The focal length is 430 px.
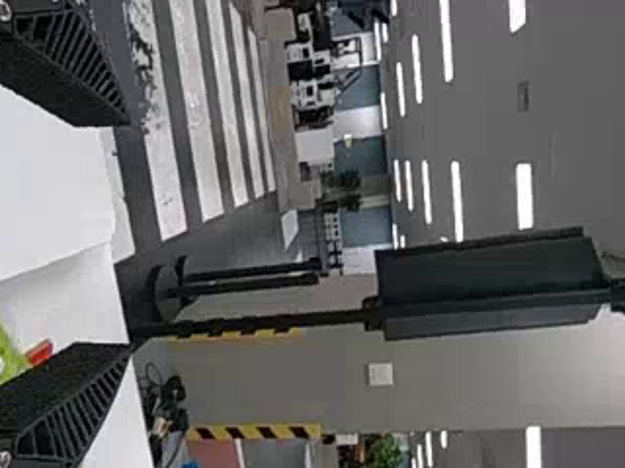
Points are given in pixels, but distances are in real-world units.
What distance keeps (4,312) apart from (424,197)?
28.546ft

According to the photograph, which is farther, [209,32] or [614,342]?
[209,32]

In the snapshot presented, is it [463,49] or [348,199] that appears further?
[348,199]

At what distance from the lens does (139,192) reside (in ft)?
7.253

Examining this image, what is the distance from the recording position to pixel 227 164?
389.7cm

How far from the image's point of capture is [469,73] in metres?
5.212

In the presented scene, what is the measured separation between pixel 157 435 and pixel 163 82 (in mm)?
2054

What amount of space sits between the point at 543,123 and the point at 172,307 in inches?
124.25

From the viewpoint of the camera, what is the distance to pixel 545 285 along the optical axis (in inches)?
57.61

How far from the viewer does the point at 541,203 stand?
3.665 meters

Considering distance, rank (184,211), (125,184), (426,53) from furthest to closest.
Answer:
1. (426,53)
2. (184,211)
3. (125,184)

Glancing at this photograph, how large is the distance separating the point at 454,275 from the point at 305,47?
326.66 inches

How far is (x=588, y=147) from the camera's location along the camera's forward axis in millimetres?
2912

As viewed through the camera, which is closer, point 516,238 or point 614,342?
point 516,238

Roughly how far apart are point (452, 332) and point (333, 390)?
977mm

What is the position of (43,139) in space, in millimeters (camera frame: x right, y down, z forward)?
(-317, -112, 476)

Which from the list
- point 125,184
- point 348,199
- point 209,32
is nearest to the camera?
point 125,184

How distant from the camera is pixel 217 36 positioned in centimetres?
400.2

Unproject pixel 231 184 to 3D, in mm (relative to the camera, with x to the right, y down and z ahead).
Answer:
(-776, -473, 3986)

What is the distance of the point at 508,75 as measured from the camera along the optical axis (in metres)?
4.082

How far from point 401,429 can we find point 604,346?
1.091m

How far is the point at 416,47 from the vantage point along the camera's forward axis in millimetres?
8155

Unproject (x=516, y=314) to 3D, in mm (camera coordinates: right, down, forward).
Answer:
(695, 278, 1503)
